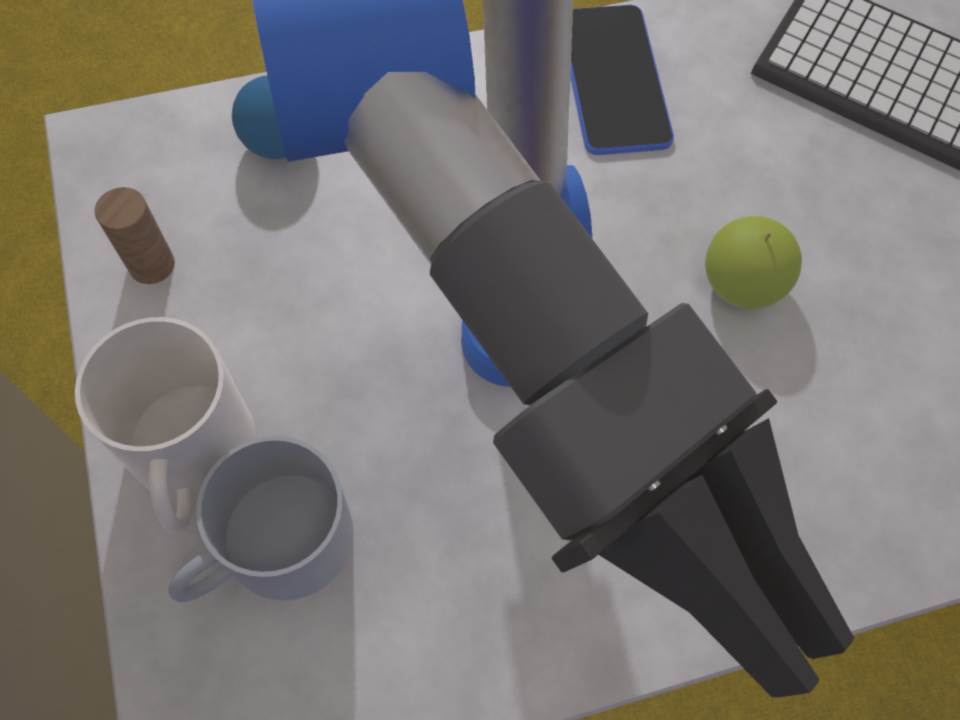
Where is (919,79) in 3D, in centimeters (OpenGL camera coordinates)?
(38.7, 24.7, -83.6)

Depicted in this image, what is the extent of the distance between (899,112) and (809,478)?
13.62 inches

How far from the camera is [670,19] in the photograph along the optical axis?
2.882 feet

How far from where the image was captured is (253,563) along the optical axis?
0.656 m

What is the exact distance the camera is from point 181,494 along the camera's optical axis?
25.45 inches

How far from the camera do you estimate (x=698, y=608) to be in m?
0.290

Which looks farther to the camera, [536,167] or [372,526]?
[372,526]

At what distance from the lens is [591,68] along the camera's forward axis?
841 millimetres

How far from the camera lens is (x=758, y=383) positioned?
729 mm

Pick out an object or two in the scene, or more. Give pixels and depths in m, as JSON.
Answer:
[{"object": "mug", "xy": [159, 404], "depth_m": 0.702}, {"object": "phone", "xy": [617, 82], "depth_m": 0.835}]

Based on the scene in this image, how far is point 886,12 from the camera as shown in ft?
2.847

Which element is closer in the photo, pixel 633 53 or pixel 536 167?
pixel 536 167

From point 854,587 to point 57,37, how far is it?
196.4 cm

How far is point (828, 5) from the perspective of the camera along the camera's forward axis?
0.869 meters

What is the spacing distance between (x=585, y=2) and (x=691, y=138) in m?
1.411

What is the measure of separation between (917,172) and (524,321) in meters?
0.660

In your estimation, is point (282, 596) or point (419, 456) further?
point (419, 456)

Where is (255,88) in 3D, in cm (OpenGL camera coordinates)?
(-17.7, 21.4, -74.8)
